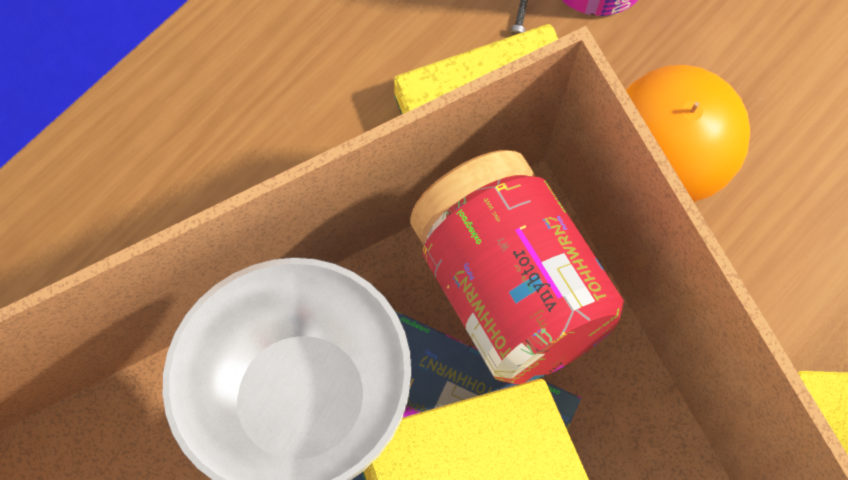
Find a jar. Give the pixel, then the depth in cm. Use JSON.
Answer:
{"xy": [514, 267], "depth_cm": 53.5}

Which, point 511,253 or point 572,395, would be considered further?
point 572,395

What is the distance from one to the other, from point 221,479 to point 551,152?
0.286 m

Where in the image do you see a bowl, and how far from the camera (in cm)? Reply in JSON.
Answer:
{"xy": [287, 374], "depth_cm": 56.7}

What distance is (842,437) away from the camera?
0.639 meters

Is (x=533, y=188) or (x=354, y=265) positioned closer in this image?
(x=533, y=188)

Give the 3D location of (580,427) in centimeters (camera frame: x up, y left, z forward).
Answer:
(-10.6, -8.9, 66.8)

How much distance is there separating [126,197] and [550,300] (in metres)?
0.300

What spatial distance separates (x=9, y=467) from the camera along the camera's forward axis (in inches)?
25.98

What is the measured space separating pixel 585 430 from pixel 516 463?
0.132m

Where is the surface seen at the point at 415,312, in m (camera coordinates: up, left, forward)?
(-0.042, 0.005, 0.685)

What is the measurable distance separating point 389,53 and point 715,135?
20.9cm

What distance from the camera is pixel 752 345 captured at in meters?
0.529

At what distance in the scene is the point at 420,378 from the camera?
1.972 feet

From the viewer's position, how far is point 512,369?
21.28 inches

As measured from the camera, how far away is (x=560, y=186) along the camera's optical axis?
70.5cm

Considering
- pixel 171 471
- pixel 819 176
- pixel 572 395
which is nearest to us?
pixel 572 395

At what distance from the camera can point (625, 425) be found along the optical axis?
2.193 ft

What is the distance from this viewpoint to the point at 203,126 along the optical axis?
0.718m
